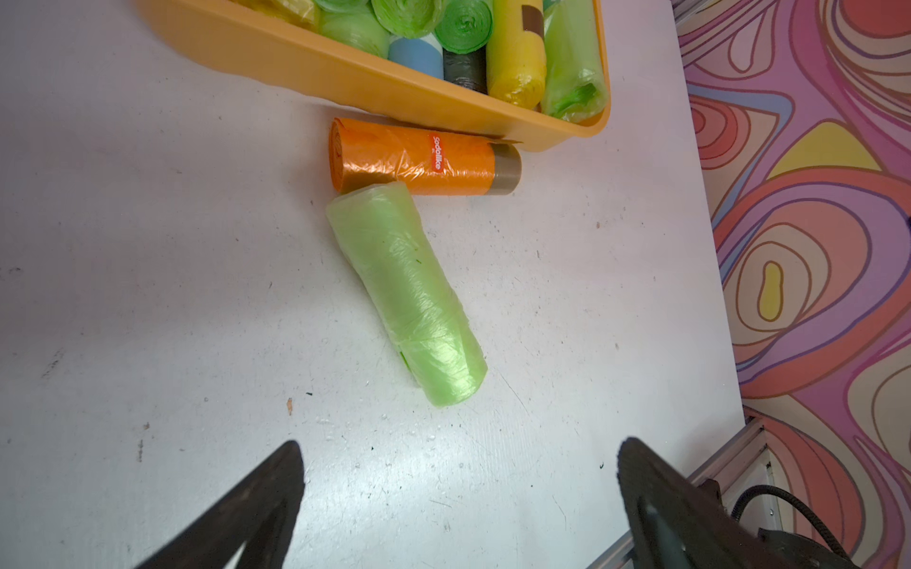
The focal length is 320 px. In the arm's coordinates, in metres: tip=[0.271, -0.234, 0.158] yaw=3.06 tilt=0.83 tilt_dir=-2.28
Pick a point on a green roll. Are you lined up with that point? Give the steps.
Green roll: at (375, 220)
Where the gripper would land if lowered straight down: (342, 393)
Error right in the picture ≈ 0.002 m
Error up in the picture ≈ 0.098 m
Picture right, in the arm's axes = (cos(yaw), sin(yaw)) = (cos(3.06), sin(3.06)) = (-0.997, 0.082)
Picture up, in the arm's axes = (-sin(yaw), cos(yaw)) = (-0.082, -0.997)
Move = error right · picture right + error up · picture up = 0.002 · (-0.997, 0.082) + 0.098 · (-0.082, -0.997) = (-0.010, -0.098) m
New position = tip + move = (0.271, -0.234) + (-0.010, -0.098) = (0.261, -0.332) m
Length of the move = √((-0.010)² + (-0.098)²) = 0.099 m
Lined up (within 0.02 m)? 0.099 ≥ 0.02, so no
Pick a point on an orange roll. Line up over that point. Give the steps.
Orange roll: at (441, 162)
Where the gripper would land if lowered straight down: (342, 393)
Error right in the picture ≈ 0.051 m
Error up in the picture ≈ 0.151 m
Picture right, in the arm's axes = (cos(yaw), sin(yaw)) = (cos(3.06), sin(3.06)) = (-0.997, 0.082)
Picture up, in the arm's axes = (-sin(yaw), cos(yaw)) = (-0.082, -0.997)
Move = error right · picture right + error up · picture up = 0.051 · (-0.997, 0.082) + 0.151 · (-0.082, -0.997) = (-0.063, -0.146) m
New position = tip + move = (0.271, -0.234) + (-0.063, -0.146) = (0.208, -0.380) m
Length of the move = √((-0.063)² + (-0.146)²) = 0.159 m
Lined up already (within 0.02 m)? 0.159 ≥ 0.02, so no
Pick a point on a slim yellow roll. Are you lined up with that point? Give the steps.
Slim yellow roll: at (517, 60)
Where the gripper would land if lowered straight down: (342, 393)
Error right in the picture ≈ 0.087 m
Error up in the picture ≈ 0.213 m
Picture right, in the arm's axes = (cos(yaw), sin(yaw)) = (cos(3.06), sin(3.06)) = (-0.997, 0.082)
Picture up, in the arm's axes = (-sin(yaw), cos(yaw)) = (-0.082, -0.997)
Move = error right · picture right + error up · picture up = 0.087 · (-0.997, 0.082) + 0.213 · (-0.082, -0.997) = (-0.104, -0.205) m
New position = tip + move = (0.271, -0.234) + (-0.104, -0.205) = (0.167, -0.439) m
Length of the move = √((-0.104)² + (-0.205)²) = 0.230 m
Lined up (within 0.02 m)? 0.230 ≥ 0.02, so no
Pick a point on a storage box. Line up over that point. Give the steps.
Storage box: at (226, 36)
Where the gripper would land if lowered straight down: (342, 393)
Error right in the picture ≈ -0.077 m
Error up in the picture ≈ 0.172 m
Picture right, in the arm's axes = (cos(yaw), sin(yaw)) = (cos(3.06), sin(3.06)) = (-0.997, 0.082)
Picture up, in the arm's axes = (-sin(yaw), cos(yaw)) = (-0.082, -0.997)
Move = error right · picture right + error up · picture up = -0.077 · (-0.997, 0.082) + 0.172 · (-0.082, -0.997) = (0.063, -0.178) m
New position = tip + move = (0.271, -0.234) + (0.063, -0.178) = (0.334, -0.412) m
Length of the move = √(0.063² + (-0.178)²) = 0.189 m
Lined up already (within 0.02 m)? 0.189 ≥ 0.02, so no
